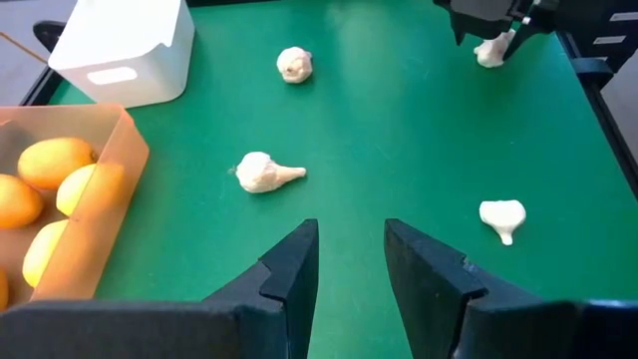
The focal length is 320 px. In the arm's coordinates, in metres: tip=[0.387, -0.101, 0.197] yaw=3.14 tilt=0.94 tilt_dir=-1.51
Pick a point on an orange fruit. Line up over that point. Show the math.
Orange fruit: at (21, 199)
Going straight down, the gripper lands at: (353, 334)
Gap right in the image ≈ -0.345 m
Gap up in the image ≈ 0.129 m
Image right, in the arm's axes = (cos(yaw), sin(yaw)) = (cos(3.14), sin(3.14)) = (-1.000, 0.002)
Image up, in the arm's axes = (-sin(yaw), cos(yaw)) = (-0.002, -1.000)
Move = gap right × image right + gap up × image up = -0.345 × (-1.000, 0.002) + 0.129 × (-0.002, -1.000) = (0.345, -0.130) m
Target = tip + move = (0.387, -0.101) + (0.345, -0.130) = (0.732, -0.231) m
Length of the move = √(0.345² + (-0.130)²) = 0.369 m
Lined up before the move (within 0.02 m)? 0.369 ≥ 0.02, so no
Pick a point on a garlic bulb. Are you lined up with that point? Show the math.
Garlic bulb: at (293, 60)
Going straight down, the gripper lands at: (353, 334)
Gap right in the image ≈ -0.057 m
Gap up in the image ≈ 0.308 m
Image right, in the arm's axes = (cos(yaw), sin(yaw)) = (cos(3.14), sin(3.14)) = (-1.000, 0.002)
Image up, in the arm's axes = (-sin(yaw), cos(yaw)) = (-0.002, -1.000)
Move = gap right × image right + gap up × image up = -0.057 × (-1.000, 0.002) + 0.308 × (-0.002, -1.000) = (0.056, -0.308) m
Target = tip + move = (0.387, -0.101) + (0.056, -0.308) = (0.443, -0.409) m
Length of the move = √(0.056² + (-0.308)²) = 0.313 m
Lined up (within 0.02 m)? 0.313 ≥ 0.02, so no
